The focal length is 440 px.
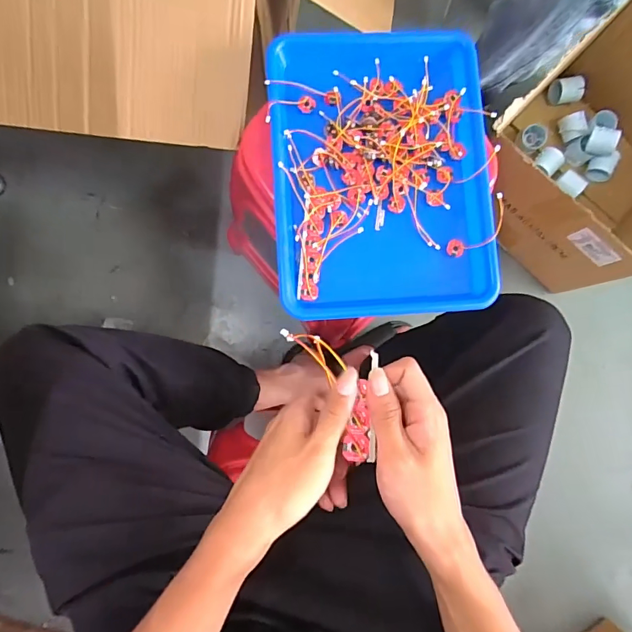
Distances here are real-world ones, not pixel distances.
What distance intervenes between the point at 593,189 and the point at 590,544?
1.131 metres

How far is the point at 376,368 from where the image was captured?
0.311 meters

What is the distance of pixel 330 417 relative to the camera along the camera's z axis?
0.298 metres

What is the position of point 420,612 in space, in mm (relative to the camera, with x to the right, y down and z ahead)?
(80, 227, 339)

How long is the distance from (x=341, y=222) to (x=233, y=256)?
506 mm

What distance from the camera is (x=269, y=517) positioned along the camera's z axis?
0.890 ft

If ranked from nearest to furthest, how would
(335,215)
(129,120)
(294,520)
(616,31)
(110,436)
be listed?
1. (294,520)
2. (110,436)
3. (335,215)
4. (129,120)
5. (616,31)

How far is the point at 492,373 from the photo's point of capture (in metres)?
0.466

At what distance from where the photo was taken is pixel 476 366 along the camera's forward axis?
486 mm

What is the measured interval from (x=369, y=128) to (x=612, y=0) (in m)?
0.362

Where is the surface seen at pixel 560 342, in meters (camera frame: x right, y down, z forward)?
(0.281, 0.030, 0.508)

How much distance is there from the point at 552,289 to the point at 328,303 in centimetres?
65.0

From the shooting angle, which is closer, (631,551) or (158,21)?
(158,21)

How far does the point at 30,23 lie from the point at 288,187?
387mm

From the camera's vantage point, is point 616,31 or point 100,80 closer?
point 100,80

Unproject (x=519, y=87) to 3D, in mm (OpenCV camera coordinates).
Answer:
(369, -415, 804)

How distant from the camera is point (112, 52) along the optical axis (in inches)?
21.80

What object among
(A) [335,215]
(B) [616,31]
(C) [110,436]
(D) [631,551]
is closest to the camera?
(C) [110,436]

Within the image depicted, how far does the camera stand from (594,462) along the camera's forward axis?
1501 millimetres

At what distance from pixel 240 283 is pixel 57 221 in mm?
421

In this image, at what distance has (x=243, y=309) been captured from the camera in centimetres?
97.3

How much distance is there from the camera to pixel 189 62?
0.561 m

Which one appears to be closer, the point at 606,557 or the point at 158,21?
the point at 158,21
